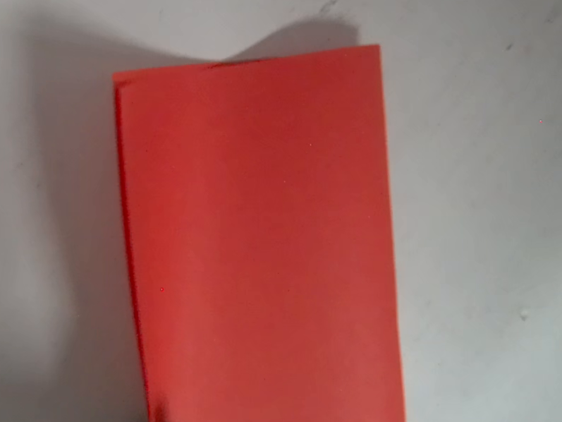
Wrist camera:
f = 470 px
Input: Report the depth value at the folded red paper strip at pixel column 262, row 315. [inches] Round it.
Output: It's roughly 4 inches from the lens.
Input: How far away does the point at column 257, row 248 sit from the point where this was shot, in inches? Round it.
Output: Roughly 4 inches.
Input: How far is the point at column 49, row 326 from where the picture was taken, in inches? Round it.
Output: Depth: 3 inches.
Input: Along the viewing direction, how far away is the point at column 376, row 71, in inches? Round it.
Output: It's about 4 inches away.
Input: Which has the larger depth value, the point at column 358, row 102 or the point at column 515, row 217?
Output: The point at column 515, row 217 is farther.
Input: How far does the camera sit from the point at column 337, row 301, in inches? Round it.
Output: About 5 inches.
Input: please estimate depth for the point at column 330, row 175
[inches] Round it.
Output: Maybe 4 inches.
Input: In the actual world, the folded red paper strip at pixel column 262, row 315 is how far from the point at column 49, row 326, in inches? Round it.
Output: Approximately 2 inches.
